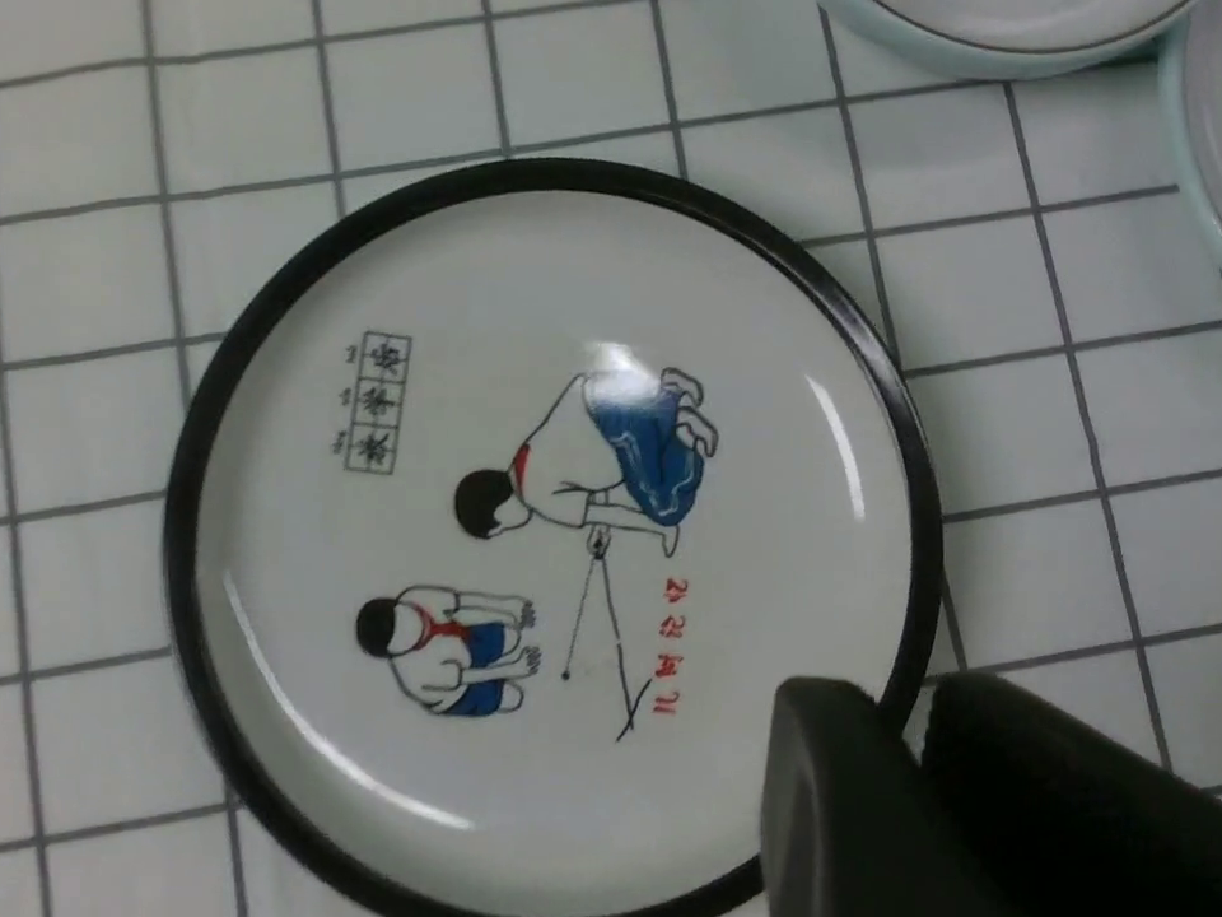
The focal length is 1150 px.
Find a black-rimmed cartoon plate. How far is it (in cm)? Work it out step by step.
Location: (549, 534)
Opposite edges: (163, 537), (941, 537)
Size in the image = 941 - 163 = 778 px
Physical size ≈ 20.1 cm
Depth = focal length * physical size / size in the image = 1150 * 20.1 / 778 = 29.7 cm
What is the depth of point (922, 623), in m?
0.295
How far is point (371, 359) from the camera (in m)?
0.313
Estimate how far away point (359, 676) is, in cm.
30.1
